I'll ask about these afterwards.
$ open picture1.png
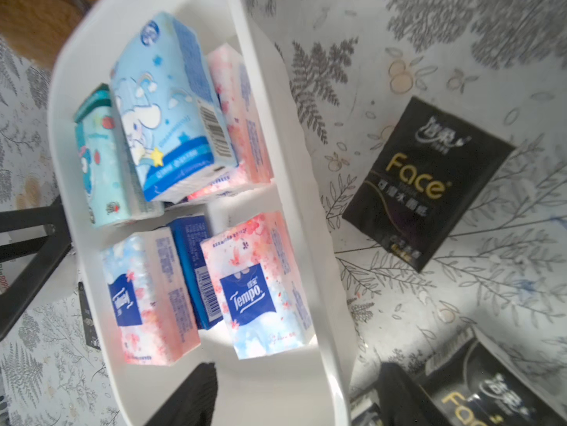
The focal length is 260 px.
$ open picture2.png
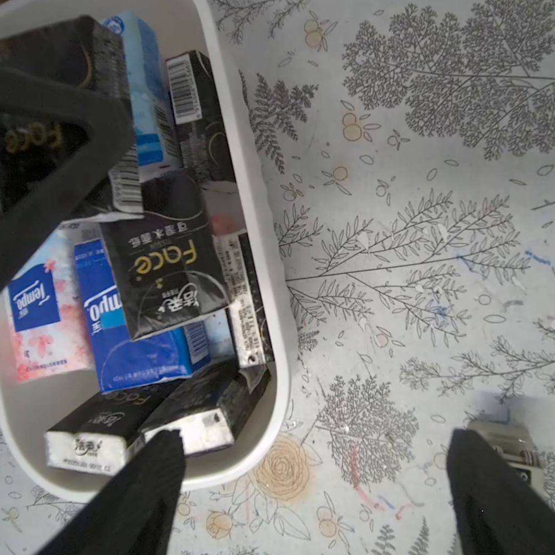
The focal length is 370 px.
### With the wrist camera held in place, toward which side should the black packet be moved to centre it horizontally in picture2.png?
Right

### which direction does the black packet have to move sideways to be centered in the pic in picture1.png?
Left

